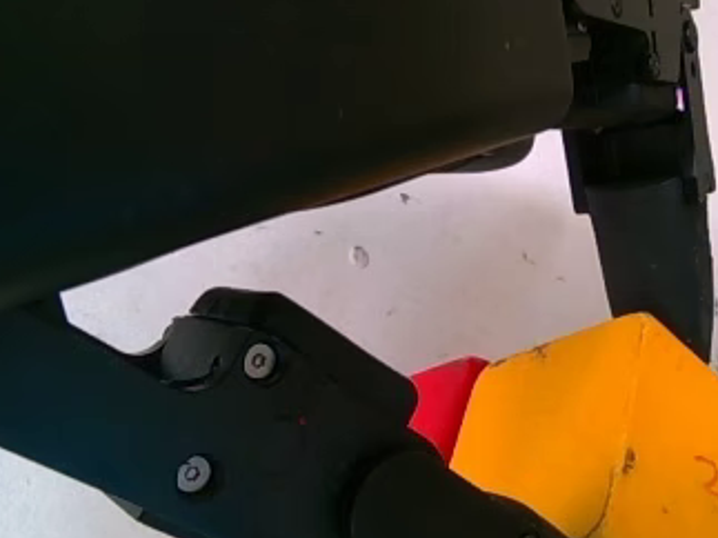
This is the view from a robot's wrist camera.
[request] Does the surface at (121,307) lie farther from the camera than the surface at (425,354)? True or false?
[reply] false
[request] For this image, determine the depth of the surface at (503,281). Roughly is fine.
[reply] 10 inches
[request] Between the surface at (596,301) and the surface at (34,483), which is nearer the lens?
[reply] the surface at (34,483)
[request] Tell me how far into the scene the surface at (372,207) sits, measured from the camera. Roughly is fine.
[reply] 9 inches
